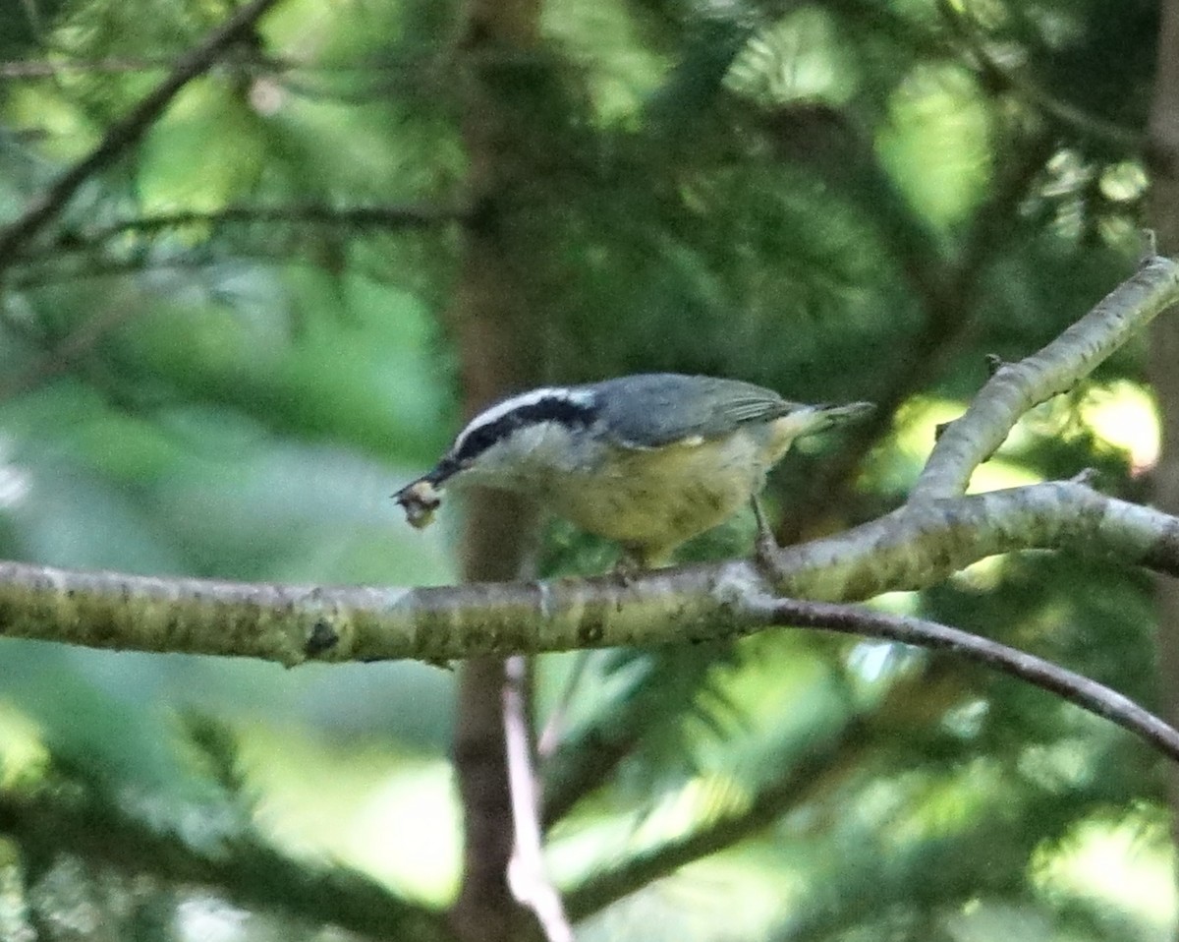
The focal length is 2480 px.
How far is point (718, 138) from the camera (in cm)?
60.0
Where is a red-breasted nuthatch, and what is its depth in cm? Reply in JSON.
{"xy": [631, 454], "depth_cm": 57.2}
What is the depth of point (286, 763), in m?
0.78
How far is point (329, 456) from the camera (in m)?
0.71
